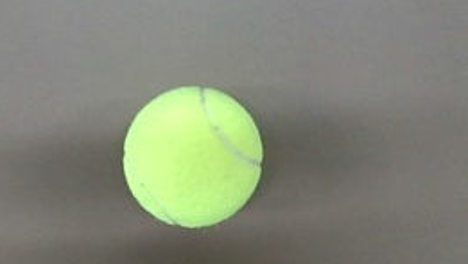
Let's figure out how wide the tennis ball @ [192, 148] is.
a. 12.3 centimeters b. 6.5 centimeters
b
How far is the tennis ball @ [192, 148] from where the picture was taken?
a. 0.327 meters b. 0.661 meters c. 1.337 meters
a
